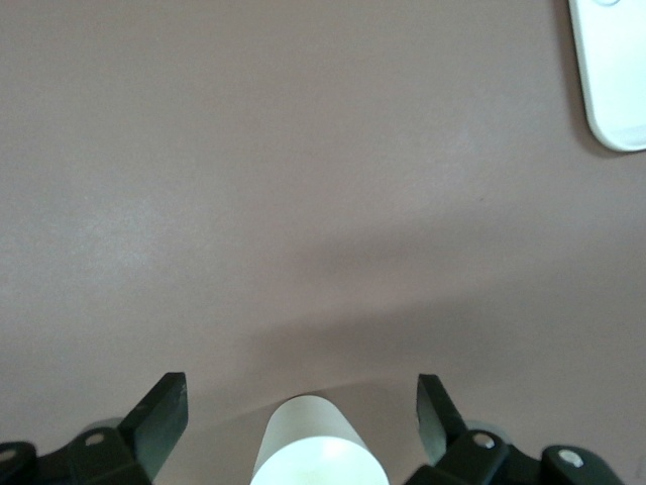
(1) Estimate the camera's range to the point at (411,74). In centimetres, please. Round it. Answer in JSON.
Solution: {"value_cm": 29}
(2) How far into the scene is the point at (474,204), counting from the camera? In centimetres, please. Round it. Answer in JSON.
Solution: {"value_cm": 30}
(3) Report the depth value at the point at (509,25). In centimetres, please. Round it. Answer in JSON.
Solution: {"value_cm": 30}
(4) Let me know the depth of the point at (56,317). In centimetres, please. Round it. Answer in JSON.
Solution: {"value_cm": 26}
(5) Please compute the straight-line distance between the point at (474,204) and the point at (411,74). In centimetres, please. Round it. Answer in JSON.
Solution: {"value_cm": 11}
